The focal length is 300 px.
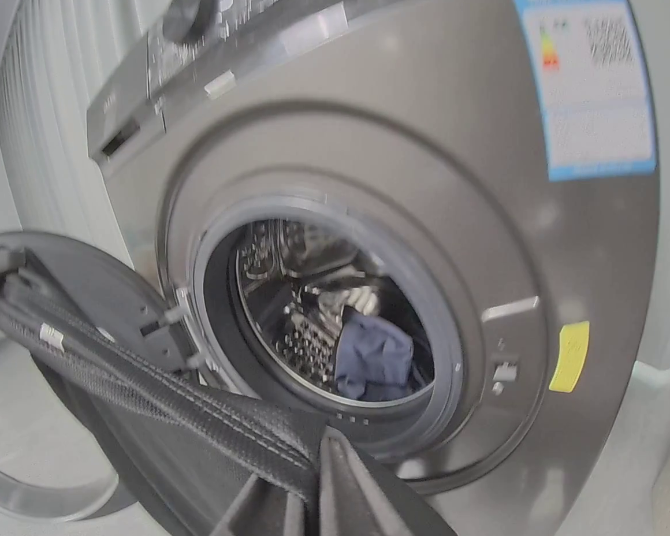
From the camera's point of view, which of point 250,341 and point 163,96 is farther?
point 250,341

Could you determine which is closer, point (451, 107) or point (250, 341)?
point (451, 107)

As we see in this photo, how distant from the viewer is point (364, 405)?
40.1 centimetres

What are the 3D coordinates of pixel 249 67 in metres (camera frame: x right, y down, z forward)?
(-0.062, -0.153, 0.196)

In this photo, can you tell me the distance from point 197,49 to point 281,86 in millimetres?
90

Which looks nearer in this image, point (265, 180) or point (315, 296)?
point (265, 180)

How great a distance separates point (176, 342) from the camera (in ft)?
1.21

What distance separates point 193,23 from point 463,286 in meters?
0.29

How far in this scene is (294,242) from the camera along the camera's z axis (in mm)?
643

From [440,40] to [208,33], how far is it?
177 millimetres

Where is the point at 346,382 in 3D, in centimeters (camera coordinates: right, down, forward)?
(1.9, 16.4, 41.8)

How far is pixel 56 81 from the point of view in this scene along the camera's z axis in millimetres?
1160

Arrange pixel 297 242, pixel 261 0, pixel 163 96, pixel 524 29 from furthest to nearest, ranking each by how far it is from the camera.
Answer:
pixel 297 242 → pixel 163 96 → pixel 261 0 → pixel 524 29

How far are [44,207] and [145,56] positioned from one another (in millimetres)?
2819

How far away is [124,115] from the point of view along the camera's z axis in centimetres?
27.0

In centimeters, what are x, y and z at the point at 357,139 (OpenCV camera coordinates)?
(1.6, -8.7, 19.5)

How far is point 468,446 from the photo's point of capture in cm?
25.1

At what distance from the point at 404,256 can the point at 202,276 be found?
0.24 meters

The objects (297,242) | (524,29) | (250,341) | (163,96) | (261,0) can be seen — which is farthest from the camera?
(297,242)

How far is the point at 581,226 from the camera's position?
14.9 cm

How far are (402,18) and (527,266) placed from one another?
16.8 centimetres

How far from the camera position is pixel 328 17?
158 mm

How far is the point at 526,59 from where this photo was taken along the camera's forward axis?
5.03 inches
